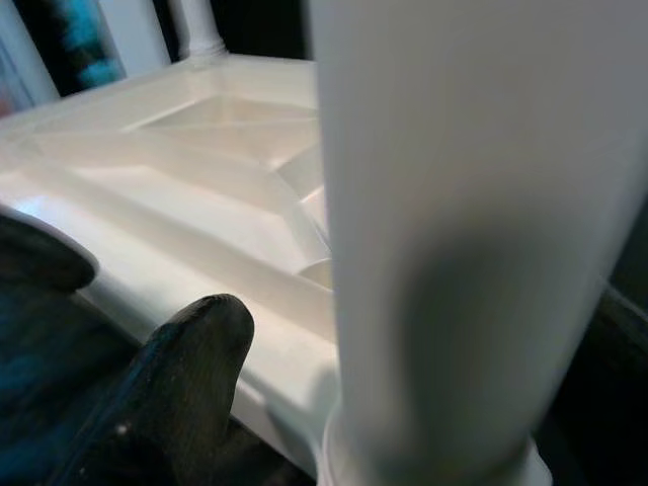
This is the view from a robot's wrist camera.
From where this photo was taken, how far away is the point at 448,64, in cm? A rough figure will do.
6 cm.

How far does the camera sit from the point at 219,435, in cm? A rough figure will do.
8 cm.

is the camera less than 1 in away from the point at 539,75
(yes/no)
No.

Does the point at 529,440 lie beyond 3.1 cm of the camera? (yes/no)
Yes.

